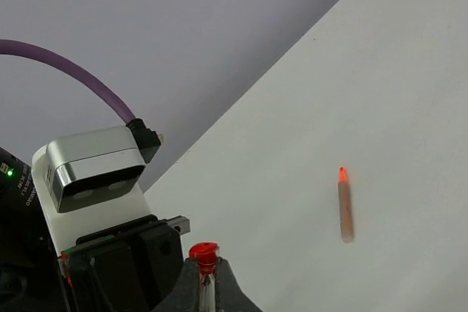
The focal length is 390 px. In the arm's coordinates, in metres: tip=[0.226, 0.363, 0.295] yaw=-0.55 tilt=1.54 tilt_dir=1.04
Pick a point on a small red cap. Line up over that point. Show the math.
Small red cap: at (206, 253)
Going straight down, the gripper lands at: (208, 269)
Offset right in the image ~ 0.004 m
Offset up in the image ~ 0.001 m
Image right, in the arm's axes = (cos(yaw), sin(yaw)) = (cos(-0.55), sin(-0.55)) = (0.853, -0.523)
Image up, in the arm's axes = (-sin(yaw), cos(yaw)) = (0.523, 0.853)
Move = offset right * image right + offset up * image up = 0.004 * (0.853, -0.523) + 0.001 * (0.523, 0.853) = (0.004, -0.001) m
Target = tip + move = (0.226, 0.363) + (0.004, -0.001) = (0.230, 0.362) m
Length of the move = sqrt(0.004**2 + (-0.001)**2) = 0.004 m
Lined up already (within 0.02 m)? 0.004 < 0.02, so yes
